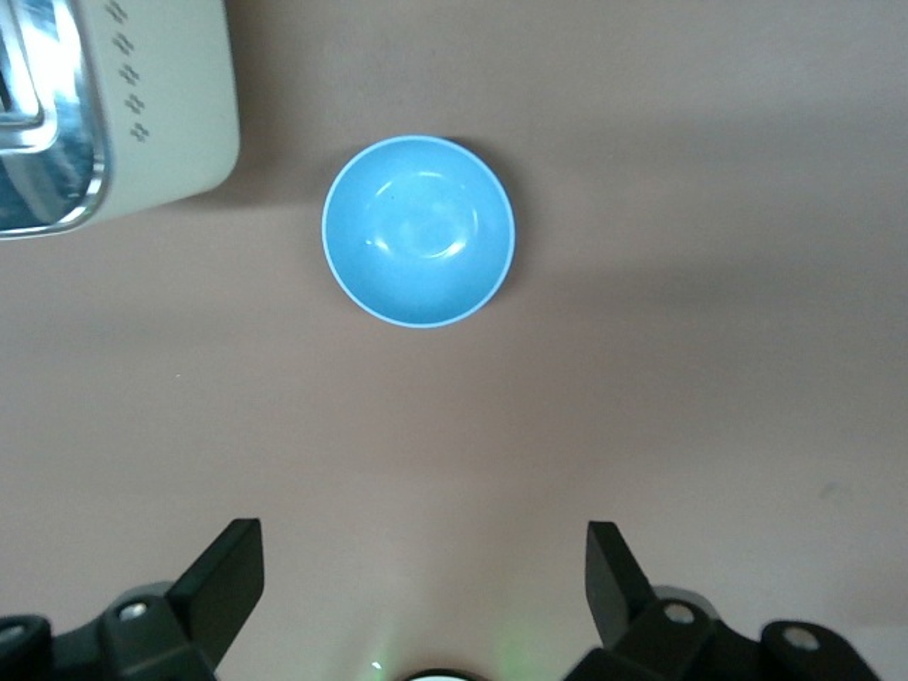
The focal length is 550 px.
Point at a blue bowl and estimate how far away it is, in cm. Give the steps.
Pixel: (417, 220)
Opposite edges: (322, 231), (514, 231)
Apparent span = 514 - 322 = 192 px
Real span ≈ 13.5 cm
Depth = focal length × real span / apparent span = 550 × 13.5 / 192 = 38.7 cm
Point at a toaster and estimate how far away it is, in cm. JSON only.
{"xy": [121, 121], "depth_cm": 25.9}
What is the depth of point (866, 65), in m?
0.375
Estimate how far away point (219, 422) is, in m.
0.508
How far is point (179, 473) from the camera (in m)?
0.533
